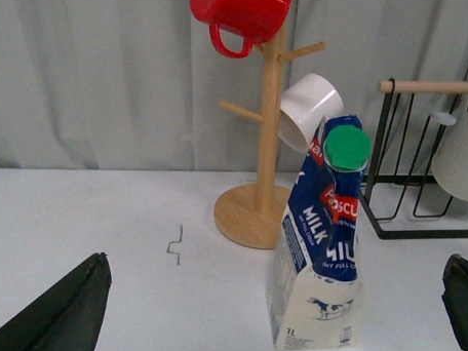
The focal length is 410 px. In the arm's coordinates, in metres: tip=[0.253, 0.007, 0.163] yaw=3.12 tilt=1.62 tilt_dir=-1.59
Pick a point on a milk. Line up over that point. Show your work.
Milk: at (323, 247)
Spot straight below the gripper: below the image
Error right in the image ≈ 0.065 m
Error up in the image ≈ 0.166 m
Image right, in the arm's axes = (cos(yaw), sin(yaw)) = (cos(3.12), sin(3.12)) = (-1.000, 0.022)
Image up, in the arm's axes = (-sin(yaw), cos(yaw)) = (-0.022, -1.000)
Move = error right × image right + error up × image up = 0.065 × (-1.000, 0.022) + 0.166 × (-0.022, -1.000) = (-0.069, -0.165) m
Target = tip + move = (0.253, 0.007) + (-0.069, -0.165) = (0.184, -0.158) m
Distance to move = √((-0.069)² + (-0.165)²) = 0.179 m
Lined up already (within 0.02 m)? 0.179 ≥ 0.02, so no
